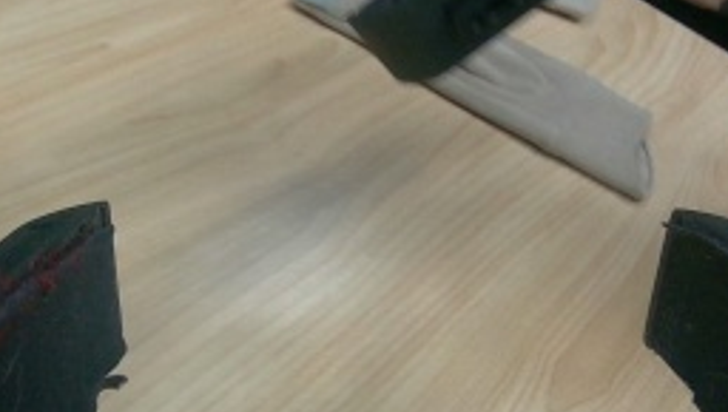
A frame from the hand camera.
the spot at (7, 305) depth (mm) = 61
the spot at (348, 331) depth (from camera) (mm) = 251
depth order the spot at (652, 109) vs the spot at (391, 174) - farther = spot at (652, 109)
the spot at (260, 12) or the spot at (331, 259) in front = spot at (331, 259)
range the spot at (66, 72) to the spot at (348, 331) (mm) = 196
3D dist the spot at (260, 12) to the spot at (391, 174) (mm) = 144
